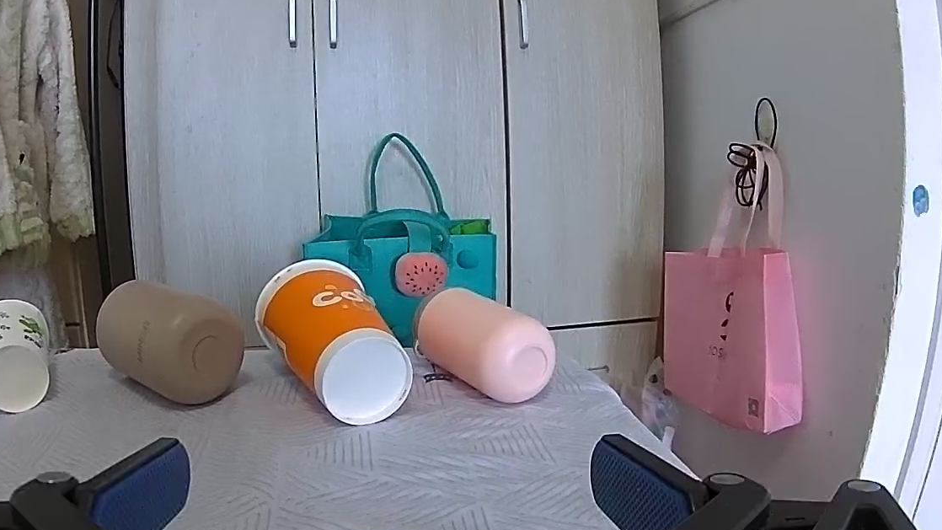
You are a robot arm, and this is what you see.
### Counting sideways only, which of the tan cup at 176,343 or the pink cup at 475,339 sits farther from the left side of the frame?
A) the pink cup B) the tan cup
A

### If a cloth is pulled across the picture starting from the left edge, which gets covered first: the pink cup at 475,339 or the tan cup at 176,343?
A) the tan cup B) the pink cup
A

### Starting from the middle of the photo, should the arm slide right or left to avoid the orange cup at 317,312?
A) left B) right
B

